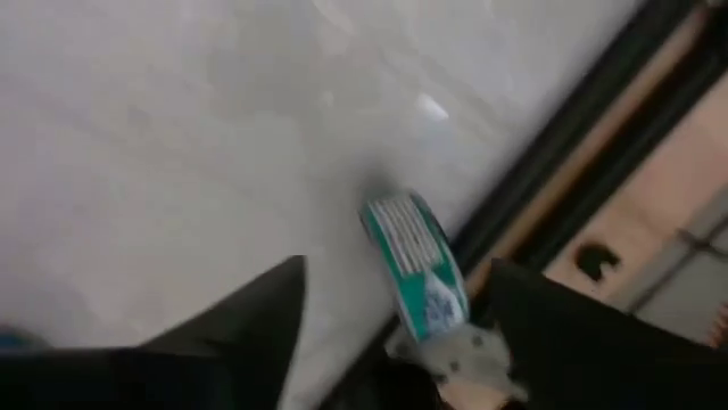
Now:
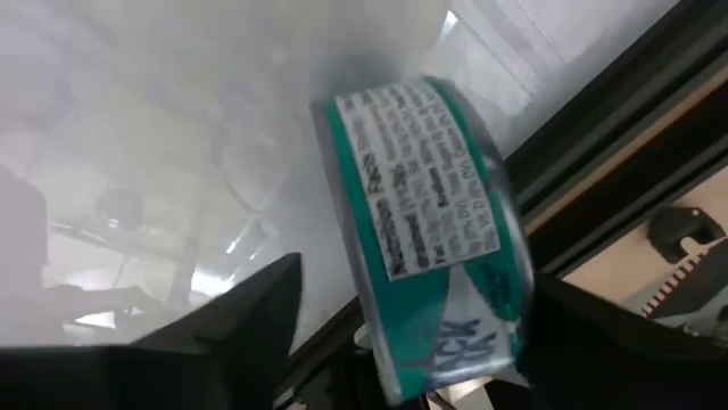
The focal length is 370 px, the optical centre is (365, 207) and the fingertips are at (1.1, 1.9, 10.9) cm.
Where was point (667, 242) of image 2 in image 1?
[589, 266]
